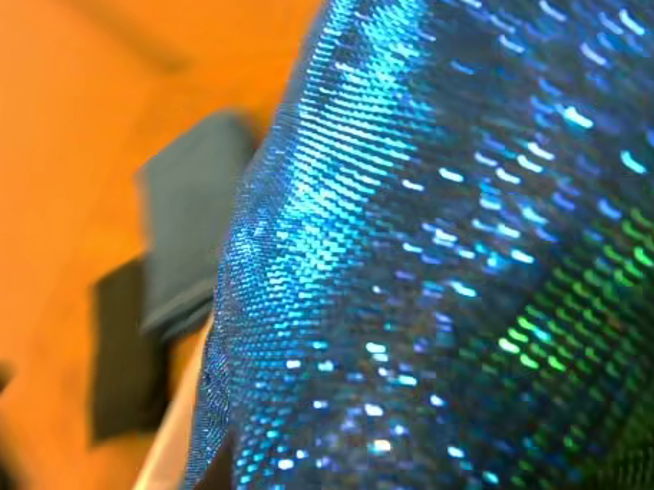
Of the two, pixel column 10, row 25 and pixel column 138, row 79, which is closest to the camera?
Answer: Pixel column 10, row 25.
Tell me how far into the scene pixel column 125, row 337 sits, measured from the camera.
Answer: Approx. 650 millimetres.
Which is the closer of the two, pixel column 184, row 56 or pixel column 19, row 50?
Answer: Pixel column 19, row 50.
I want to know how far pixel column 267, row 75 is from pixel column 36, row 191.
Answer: Approx. 490 millimetres.
